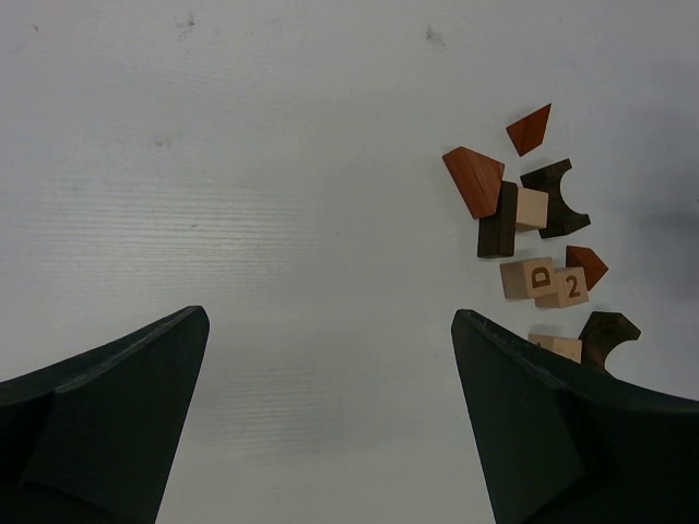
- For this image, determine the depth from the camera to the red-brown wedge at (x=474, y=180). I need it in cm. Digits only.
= 32.9
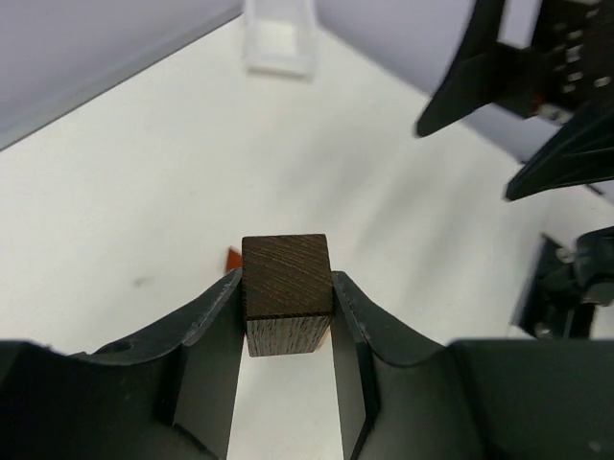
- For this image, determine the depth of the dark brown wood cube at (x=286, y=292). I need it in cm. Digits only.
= 12.3
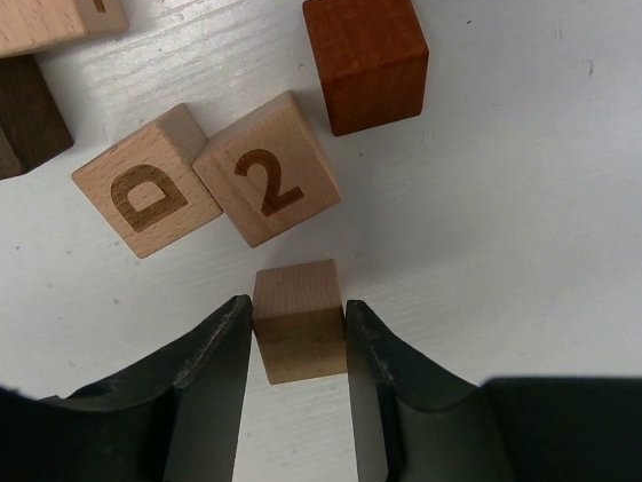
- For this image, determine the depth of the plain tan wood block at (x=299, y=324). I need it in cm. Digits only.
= 14.1
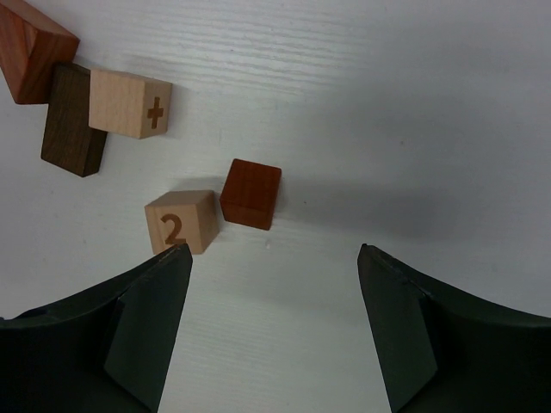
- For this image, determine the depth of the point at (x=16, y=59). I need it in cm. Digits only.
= 17.0
